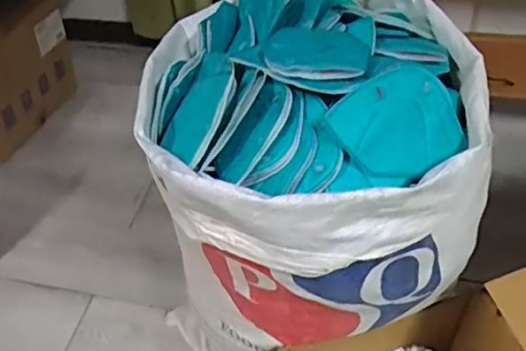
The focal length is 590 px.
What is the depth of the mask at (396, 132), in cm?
56.4
